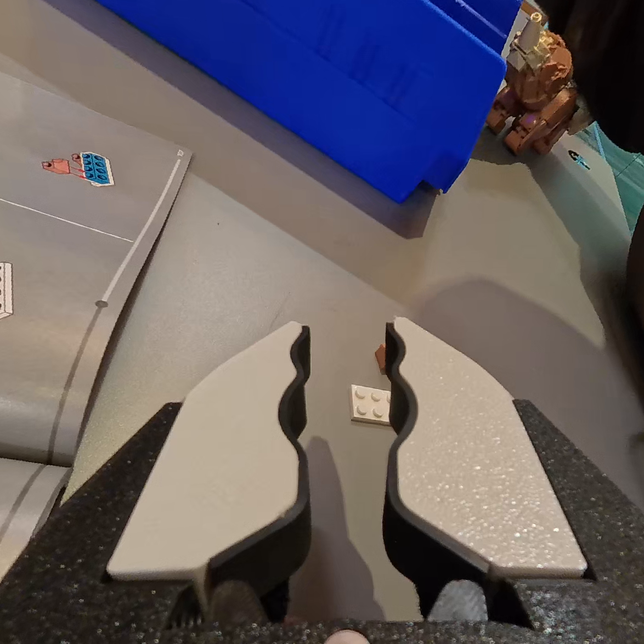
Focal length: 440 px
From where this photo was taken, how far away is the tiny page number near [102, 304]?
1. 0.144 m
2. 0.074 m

1

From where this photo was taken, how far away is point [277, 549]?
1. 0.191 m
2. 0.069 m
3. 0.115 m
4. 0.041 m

2

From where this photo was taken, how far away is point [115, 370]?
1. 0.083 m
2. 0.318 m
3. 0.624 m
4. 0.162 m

4

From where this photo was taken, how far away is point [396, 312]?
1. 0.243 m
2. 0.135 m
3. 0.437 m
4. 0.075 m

1

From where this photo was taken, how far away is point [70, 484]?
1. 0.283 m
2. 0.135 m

2

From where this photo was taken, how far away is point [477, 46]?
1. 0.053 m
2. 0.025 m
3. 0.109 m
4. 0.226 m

4

